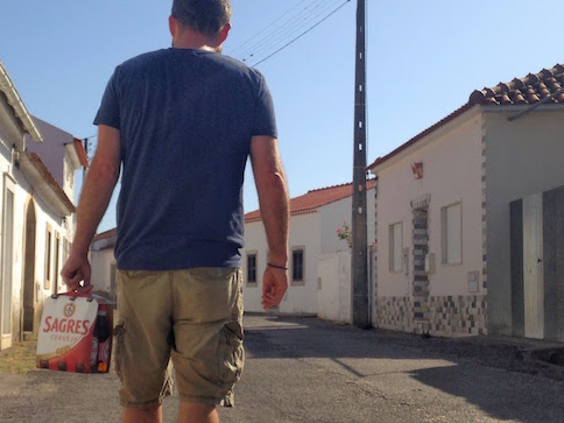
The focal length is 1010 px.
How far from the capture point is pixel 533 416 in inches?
256

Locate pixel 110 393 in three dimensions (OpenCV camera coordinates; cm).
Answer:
(-128, 135, 748)

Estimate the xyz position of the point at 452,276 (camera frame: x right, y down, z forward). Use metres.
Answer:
(3.14, 1.21, 18.91)

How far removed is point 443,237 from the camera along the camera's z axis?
20109 mm

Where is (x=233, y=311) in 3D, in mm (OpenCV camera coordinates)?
(-146, 301, 3035)

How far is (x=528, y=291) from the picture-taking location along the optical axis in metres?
15.5

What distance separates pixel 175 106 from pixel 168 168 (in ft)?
0.64

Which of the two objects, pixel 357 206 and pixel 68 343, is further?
pixel 357 206

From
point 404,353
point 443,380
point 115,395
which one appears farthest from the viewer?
point 404,353

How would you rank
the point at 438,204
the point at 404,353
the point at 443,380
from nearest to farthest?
the point at 443,380 → the point at 404,353 → the point at 438,204

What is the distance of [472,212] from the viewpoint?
58.7ft

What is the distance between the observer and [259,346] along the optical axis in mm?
13584

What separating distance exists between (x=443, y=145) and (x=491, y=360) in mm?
9215

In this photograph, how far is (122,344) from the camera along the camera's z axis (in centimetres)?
306

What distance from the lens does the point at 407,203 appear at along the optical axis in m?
22.8

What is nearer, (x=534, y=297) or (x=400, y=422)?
(x=400, y=422)

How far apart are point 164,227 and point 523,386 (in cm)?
594

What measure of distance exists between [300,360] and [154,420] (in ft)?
25.9

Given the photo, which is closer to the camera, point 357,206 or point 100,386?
point 100,386

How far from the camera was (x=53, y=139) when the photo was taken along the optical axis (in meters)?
33.0

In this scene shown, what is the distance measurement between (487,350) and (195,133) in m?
10.9

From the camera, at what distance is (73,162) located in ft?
118

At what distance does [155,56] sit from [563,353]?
9093mm
